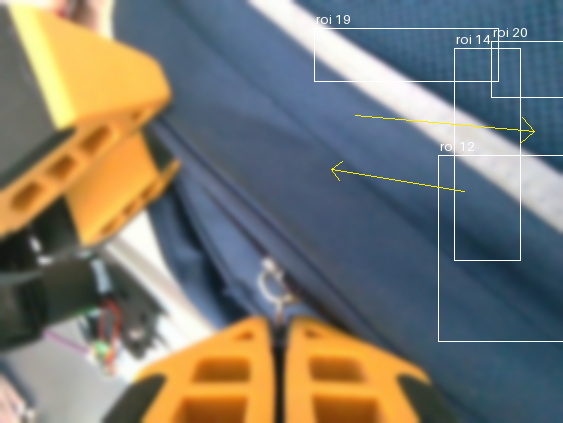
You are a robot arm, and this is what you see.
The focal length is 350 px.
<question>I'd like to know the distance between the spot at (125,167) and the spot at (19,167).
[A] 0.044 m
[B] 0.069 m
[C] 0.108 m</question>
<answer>B</answer>
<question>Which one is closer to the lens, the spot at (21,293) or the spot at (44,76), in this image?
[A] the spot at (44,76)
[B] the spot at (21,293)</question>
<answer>A</answer>
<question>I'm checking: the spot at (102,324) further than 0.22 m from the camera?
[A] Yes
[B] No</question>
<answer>A</answer>
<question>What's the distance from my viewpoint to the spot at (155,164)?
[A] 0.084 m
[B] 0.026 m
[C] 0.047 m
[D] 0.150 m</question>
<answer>D</answer>
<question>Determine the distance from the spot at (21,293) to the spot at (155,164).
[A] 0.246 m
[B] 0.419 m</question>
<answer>A</answer>
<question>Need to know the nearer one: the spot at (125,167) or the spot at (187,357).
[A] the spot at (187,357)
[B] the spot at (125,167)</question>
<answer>A</answer>
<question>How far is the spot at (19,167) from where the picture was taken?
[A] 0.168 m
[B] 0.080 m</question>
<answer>B</answer>
